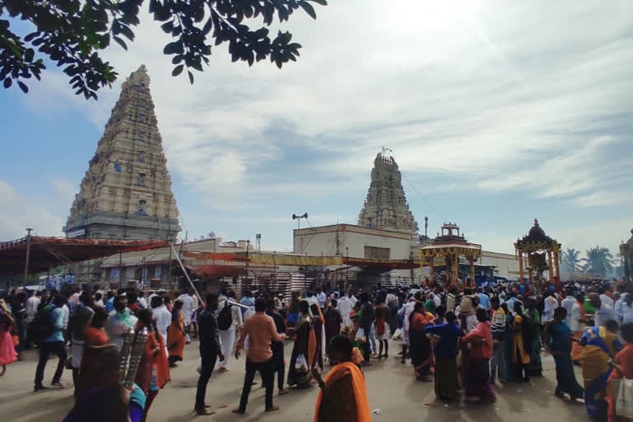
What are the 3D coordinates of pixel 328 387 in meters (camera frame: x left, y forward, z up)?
(-0.11, 3.59, -1.56)

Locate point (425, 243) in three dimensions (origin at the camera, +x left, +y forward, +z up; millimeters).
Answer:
(-12032, 44875, -3587)

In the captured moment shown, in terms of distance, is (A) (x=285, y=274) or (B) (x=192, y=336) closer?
(B) (x=192, y=336)

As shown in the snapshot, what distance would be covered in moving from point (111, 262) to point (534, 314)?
31.7 m

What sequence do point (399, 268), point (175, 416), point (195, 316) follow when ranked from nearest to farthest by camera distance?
1. point (175, 416)
2. point (195, 316)
3. point (399, 268)

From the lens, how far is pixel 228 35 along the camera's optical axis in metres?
3.93

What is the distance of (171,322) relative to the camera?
8008 mm

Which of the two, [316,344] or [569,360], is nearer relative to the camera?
[569,360]

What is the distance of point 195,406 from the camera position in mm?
5820

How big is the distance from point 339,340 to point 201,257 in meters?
14.8

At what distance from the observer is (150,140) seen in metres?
41.1

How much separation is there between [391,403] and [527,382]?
3.07 m

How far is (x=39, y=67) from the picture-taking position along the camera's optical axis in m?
4.41

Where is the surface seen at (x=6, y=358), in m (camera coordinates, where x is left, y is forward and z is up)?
(5.63, 7.39, -2.69)

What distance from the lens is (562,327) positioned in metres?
6.46

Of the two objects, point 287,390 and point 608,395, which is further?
point 287,390

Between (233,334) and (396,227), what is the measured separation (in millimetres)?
47210

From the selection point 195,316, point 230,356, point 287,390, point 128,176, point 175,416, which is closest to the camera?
point 175,416

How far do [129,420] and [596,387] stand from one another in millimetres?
5429

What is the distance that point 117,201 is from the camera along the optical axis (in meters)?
37.4

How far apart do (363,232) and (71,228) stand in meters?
28.2

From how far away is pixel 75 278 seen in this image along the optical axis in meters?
27.9

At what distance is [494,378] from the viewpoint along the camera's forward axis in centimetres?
786
